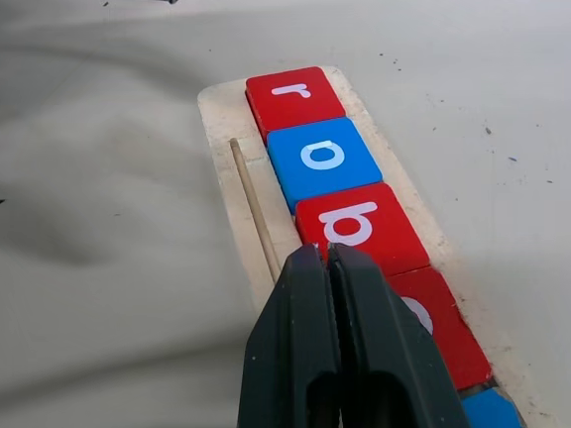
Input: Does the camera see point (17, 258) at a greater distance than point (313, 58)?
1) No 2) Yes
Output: 1)
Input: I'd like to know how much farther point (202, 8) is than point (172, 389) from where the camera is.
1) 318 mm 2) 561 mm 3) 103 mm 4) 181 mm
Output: 3)
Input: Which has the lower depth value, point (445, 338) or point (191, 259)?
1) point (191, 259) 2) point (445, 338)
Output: 2)
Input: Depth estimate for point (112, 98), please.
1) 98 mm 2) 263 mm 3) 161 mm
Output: 3)
